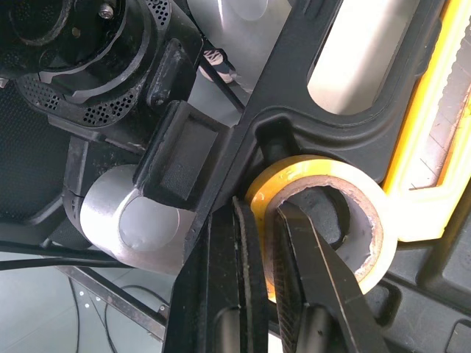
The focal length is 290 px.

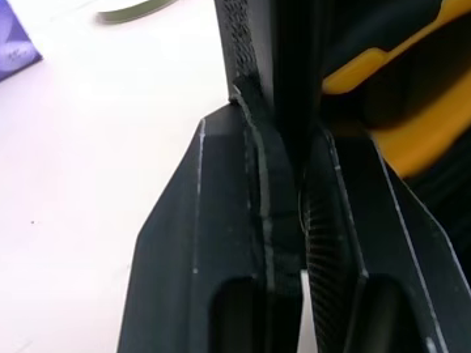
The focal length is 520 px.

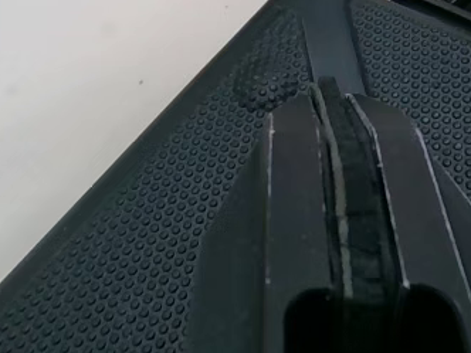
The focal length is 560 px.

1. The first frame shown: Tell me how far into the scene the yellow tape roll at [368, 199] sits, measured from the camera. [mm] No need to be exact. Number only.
96
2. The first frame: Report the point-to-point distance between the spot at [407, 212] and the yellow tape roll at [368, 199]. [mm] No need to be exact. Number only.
14
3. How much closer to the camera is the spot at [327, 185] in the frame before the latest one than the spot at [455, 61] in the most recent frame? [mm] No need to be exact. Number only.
37
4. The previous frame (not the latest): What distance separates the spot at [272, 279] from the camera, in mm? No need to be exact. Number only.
60
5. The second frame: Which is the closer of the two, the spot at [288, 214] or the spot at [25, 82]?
spot at [288, 214]
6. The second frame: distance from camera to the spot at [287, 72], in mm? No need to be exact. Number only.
61
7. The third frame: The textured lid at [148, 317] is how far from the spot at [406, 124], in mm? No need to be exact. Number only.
49
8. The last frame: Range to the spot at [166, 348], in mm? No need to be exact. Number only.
87
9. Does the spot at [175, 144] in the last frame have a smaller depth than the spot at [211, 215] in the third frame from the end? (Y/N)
N
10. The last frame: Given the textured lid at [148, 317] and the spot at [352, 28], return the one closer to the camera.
textured lid at [148, 317]
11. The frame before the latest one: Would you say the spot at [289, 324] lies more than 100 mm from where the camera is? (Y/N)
N
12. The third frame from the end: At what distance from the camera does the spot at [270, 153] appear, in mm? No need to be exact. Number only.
104
